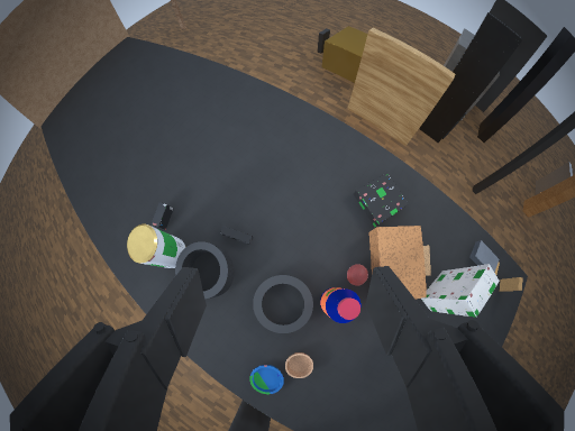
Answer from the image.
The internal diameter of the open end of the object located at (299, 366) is 4.6 centimetres.
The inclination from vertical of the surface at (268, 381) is 90°.
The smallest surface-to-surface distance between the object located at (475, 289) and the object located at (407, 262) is 1.4 centimetres.
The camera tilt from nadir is 16°.
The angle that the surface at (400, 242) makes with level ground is 0°.
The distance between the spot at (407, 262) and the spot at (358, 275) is 9.6 centimetres.
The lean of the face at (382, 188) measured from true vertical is 90°.
